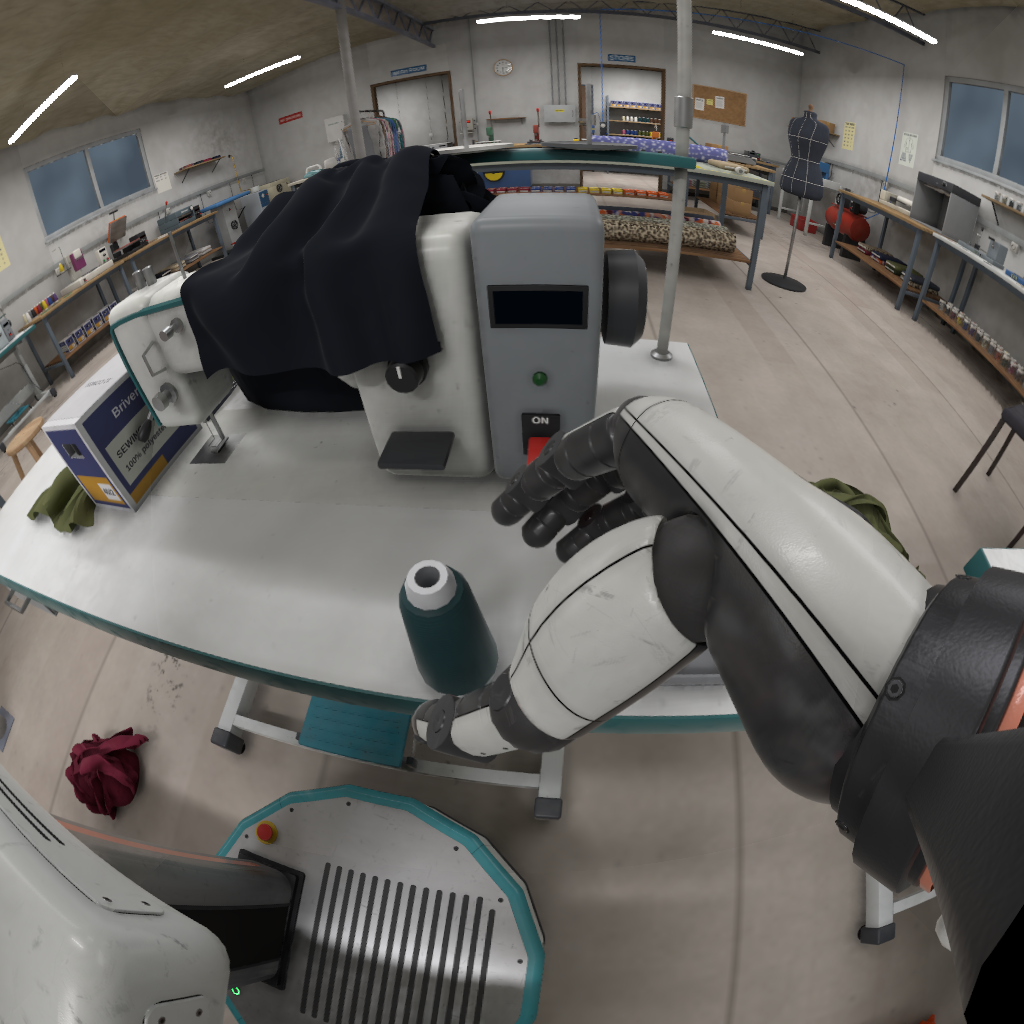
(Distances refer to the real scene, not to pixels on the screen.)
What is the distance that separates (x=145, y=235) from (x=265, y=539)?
251.76 inches

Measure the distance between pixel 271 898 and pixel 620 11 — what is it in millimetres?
8190

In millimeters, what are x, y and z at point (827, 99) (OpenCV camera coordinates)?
(4473, -5848, 3481)

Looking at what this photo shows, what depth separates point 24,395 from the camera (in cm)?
260.4

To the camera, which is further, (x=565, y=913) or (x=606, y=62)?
(x=606, y=62)

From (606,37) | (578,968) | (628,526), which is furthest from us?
(606,37)

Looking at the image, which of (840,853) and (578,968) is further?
(840,853)

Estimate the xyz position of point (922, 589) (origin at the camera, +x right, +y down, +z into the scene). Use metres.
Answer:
(0.078, 0.015, 0.062)

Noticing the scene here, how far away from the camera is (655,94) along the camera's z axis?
21.234 feet

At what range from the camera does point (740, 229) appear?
4282mm

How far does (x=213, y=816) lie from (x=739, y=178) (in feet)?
12.857

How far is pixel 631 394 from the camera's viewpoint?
21.26 inches

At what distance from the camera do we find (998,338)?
6.872 feet

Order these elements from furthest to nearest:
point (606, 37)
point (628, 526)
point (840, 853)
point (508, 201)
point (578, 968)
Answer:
point (606, 37) → point (840, 853) → point (578, 968) → point (508, 201) → point (628, 526)

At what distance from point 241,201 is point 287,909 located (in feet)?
28.468

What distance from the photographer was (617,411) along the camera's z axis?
17.5cm

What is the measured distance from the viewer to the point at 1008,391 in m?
2.015

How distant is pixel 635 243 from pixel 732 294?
76.9 cm

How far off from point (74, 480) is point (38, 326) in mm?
5411

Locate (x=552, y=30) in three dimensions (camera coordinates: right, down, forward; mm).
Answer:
(602, -7160, 4116)

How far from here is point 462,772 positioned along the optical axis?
84.5cm

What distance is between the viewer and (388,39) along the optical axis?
427.1cm

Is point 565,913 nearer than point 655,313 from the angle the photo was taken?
Yes
